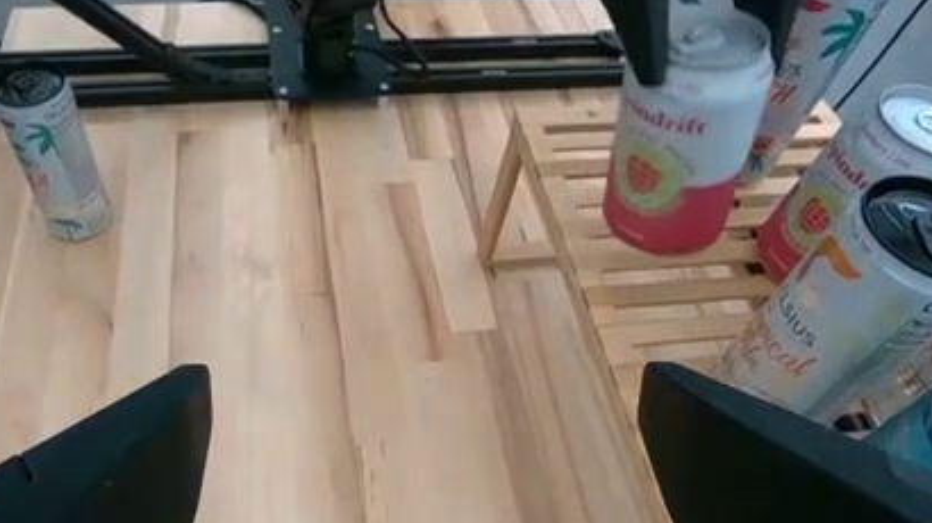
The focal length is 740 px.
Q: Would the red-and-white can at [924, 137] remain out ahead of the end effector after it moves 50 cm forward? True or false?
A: False.
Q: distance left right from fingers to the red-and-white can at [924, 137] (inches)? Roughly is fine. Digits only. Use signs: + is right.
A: 11
